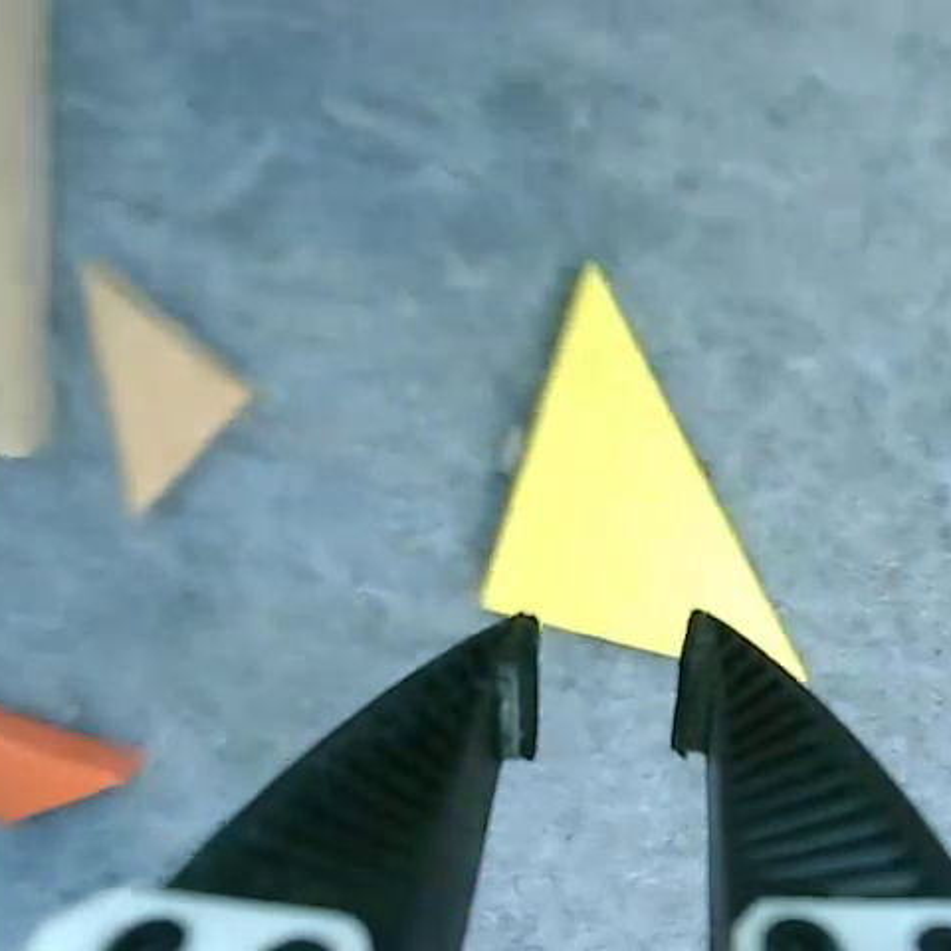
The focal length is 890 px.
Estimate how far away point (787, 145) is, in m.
0.15
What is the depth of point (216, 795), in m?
0.21
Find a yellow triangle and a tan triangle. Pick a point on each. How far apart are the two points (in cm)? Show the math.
Yellow triangle: at (615, 496), depth ~ 16.7 cm
Tan triangle: at (149, 387), depth ~ 16.1 cm
Gap across the image ~ 8.6 cm
Depth gap = 16.7 - 16.1 = 0.6 cm
Total distance = sqrt(gap across the image**2 + depth gap**2) = sqrt(8.6**2 + 0.6**2) = 8.6 cm
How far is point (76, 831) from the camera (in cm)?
21.6
